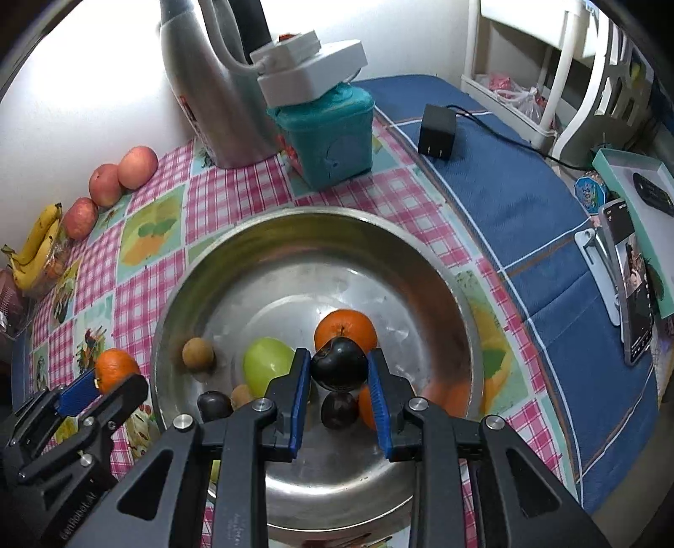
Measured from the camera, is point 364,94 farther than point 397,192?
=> Nope.
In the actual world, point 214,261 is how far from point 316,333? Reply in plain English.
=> They're about 4.1 in apart.
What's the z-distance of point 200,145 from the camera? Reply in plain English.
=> Its depth is about 12.5 in.
